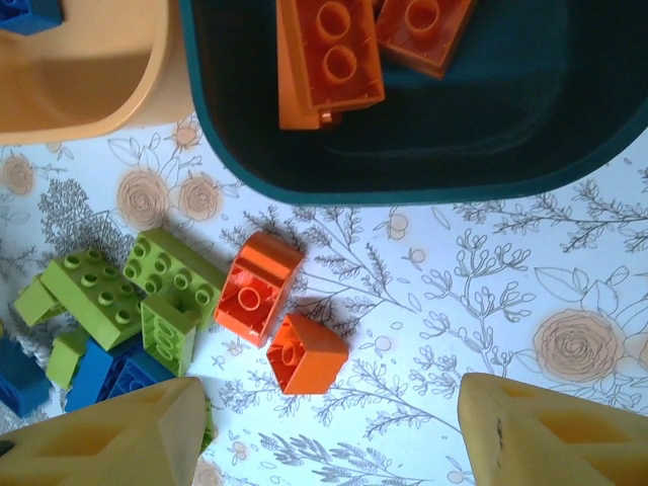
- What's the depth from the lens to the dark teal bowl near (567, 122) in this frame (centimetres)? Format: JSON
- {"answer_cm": 16.4}
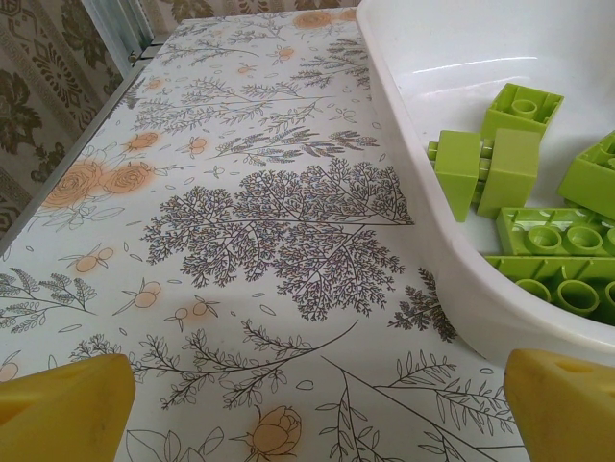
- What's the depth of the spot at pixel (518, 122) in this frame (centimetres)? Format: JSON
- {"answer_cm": 19.8}
